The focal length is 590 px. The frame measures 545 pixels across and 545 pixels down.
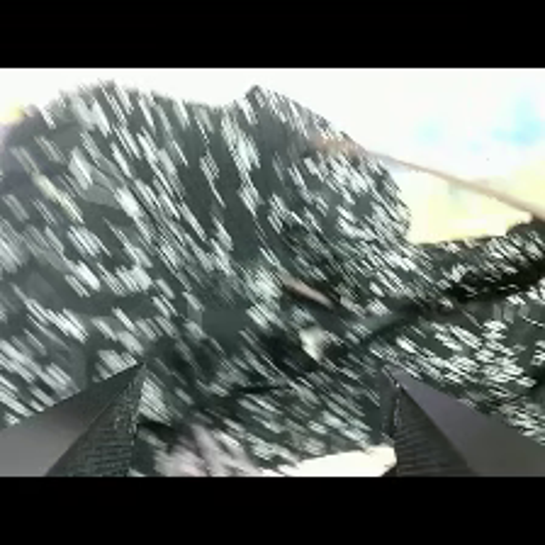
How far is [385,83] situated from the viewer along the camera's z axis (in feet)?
2.005

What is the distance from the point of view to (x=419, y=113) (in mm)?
622

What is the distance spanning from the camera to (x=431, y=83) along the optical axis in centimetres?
63.4

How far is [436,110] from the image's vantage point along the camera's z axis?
63.1cm

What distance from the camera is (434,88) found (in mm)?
634

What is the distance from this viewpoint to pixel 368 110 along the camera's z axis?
598 mm
